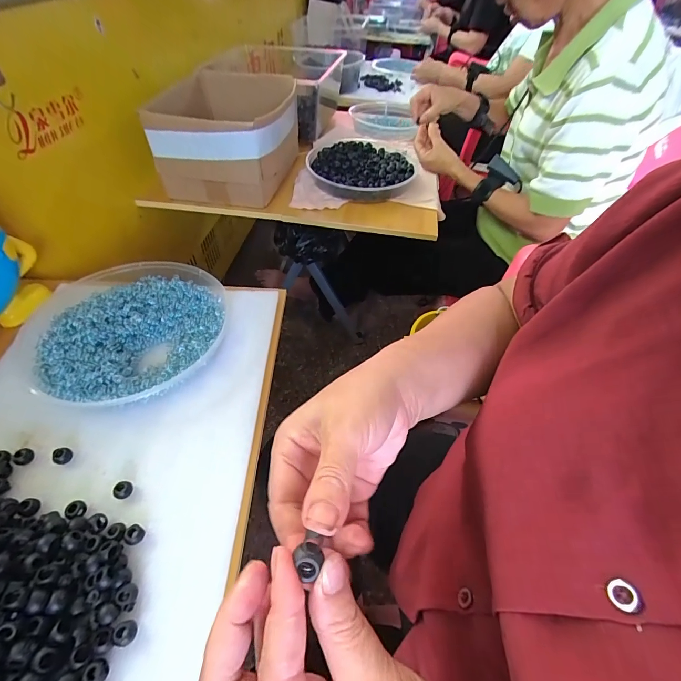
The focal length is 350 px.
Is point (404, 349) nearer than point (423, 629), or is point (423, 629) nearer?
point (404, 349)

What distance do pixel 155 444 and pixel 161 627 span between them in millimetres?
159

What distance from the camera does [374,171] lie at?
0.79m

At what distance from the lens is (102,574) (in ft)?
0.91

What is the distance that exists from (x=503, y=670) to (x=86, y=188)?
53.00 inches

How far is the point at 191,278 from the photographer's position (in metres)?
0.53

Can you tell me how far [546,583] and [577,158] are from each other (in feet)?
2.66

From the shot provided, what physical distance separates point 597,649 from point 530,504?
64 mm

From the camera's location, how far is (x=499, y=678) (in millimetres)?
204

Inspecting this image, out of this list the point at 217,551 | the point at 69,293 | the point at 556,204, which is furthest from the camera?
the point at 556,204

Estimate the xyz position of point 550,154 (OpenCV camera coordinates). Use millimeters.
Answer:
(439, -389, 733)

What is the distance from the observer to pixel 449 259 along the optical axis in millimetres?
1028

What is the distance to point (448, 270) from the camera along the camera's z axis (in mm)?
1052

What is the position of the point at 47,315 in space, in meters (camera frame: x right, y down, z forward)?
(-0.398, -0.034, 0.477)

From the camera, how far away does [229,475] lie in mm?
372

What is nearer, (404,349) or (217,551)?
(404,349)

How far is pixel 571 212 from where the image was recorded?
30.06 inches

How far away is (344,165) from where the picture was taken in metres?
0.80

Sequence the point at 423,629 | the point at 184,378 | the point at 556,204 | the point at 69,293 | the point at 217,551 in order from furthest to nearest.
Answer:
the point at 556,204
the point at 69,293
the point at 184,378
the point at 217,551
the point at 423,629

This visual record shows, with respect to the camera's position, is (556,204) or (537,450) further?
(556,204)

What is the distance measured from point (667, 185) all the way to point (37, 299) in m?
0.72

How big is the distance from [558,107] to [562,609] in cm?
92.9

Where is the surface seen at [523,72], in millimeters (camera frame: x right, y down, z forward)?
(1069, -1562, 2046)
